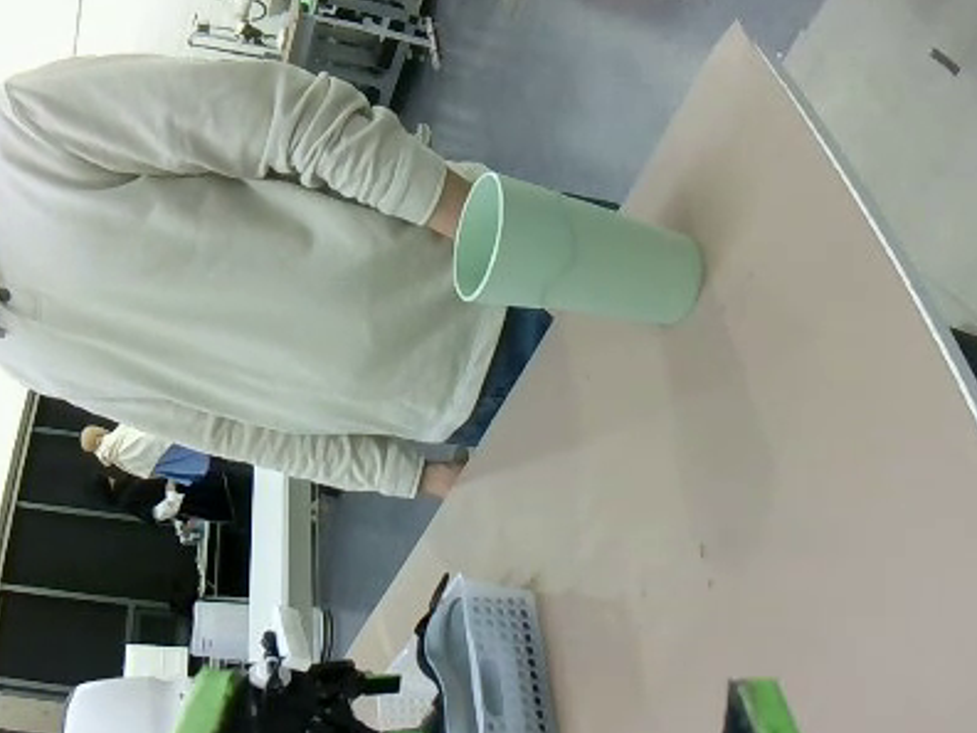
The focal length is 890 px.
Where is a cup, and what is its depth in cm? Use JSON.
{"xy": [581, 262], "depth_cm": 56.2}
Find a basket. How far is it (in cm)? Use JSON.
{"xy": [511, 724], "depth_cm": 70.0}
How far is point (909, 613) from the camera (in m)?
0.389
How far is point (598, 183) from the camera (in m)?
2.715
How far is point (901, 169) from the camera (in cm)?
148.3
